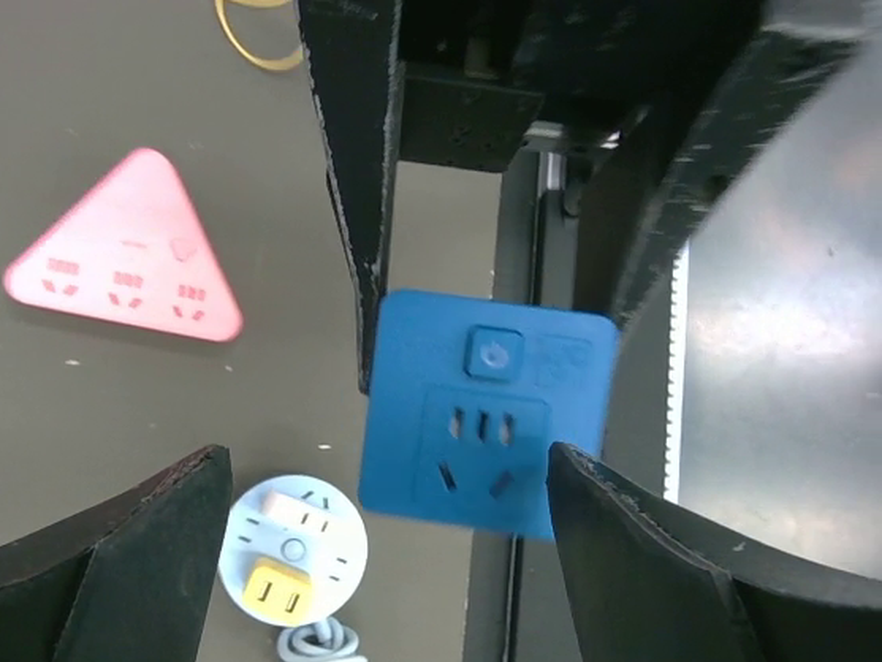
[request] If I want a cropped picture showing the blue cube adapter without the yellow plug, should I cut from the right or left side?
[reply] Left.
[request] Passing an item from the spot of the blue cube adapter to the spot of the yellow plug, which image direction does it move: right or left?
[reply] Left.
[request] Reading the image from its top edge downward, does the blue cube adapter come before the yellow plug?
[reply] Yes.
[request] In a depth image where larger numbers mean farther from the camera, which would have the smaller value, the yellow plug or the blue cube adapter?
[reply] The blue cube adapter.
